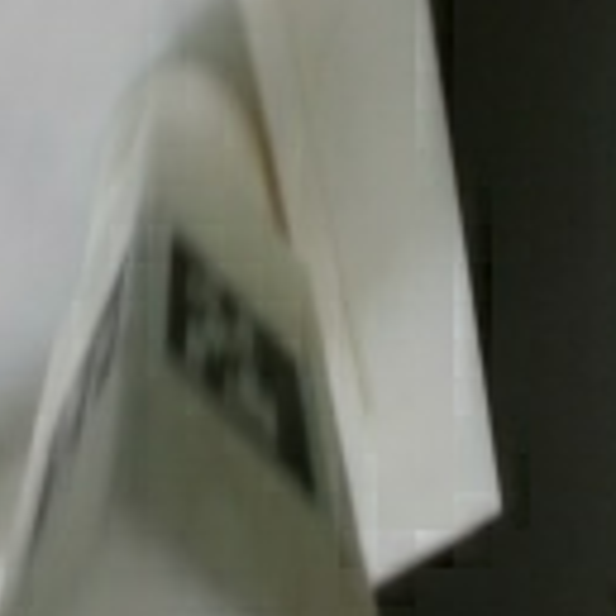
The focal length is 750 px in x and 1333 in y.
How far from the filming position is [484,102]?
0.507ft

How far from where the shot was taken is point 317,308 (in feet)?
0.427

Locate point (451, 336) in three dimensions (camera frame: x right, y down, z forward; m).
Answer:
(0.025, 0.003, 0.135)

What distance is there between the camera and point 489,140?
15.7 centimetres

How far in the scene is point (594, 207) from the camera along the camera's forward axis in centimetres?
16.4

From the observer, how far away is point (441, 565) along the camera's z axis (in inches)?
7.21

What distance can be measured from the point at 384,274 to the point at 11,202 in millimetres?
74

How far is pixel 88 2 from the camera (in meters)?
0.137

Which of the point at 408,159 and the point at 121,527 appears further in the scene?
the point at 408,159

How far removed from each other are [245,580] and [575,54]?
0.367 ft

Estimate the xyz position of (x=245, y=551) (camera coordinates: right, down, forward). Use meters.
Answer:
(-0.006, 0.013, 0.072)

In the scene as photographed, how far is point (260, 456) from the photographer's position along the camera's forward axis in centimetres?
8.4

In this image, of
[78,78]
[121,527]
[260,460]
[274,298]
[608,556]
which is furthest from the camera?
[608,556]

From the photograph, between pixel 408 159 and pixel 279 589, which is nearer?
pixel 279 589

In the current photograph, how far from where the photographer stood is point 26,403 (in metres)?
0.157

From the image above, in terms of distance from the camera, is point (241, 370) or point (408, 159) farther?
point (408, 159)

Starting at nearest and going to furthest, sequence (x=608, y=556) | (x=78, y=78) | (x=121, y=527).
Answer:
(x=121, y=527) → (x=78, y=78) → (x=608, y=556)

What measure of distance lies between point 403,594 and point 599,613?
0.048 m

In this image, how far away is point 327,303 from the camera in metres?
0.131

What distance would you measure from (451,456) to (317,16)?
53 mm

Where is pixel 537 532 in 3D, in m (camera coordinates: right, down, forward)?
(0.053, 0.029, 0.184)

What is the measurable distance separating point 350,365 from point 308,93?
0.029 m

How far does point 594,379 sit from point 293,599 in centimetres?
12.1
